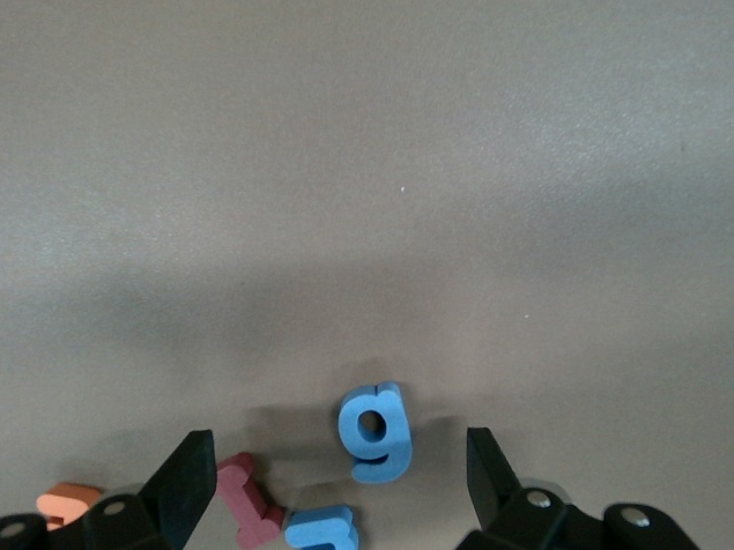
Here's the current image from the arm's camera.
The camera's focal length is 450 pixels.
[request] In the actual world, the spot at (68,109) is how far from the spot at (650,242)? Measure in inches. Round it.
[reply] 8in.
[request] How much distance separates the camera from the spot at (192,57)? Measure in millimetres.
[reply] 154mm.
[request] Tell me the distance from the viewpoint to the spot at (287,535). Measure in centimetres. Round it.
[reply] 16cm.
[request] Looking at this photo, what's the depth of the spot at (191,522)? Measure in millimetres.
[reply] 130mm.
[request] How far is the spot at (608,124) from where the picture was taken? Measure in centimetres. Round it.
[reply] 15cm.
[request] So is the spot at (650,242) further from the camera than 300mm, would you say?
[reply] No.
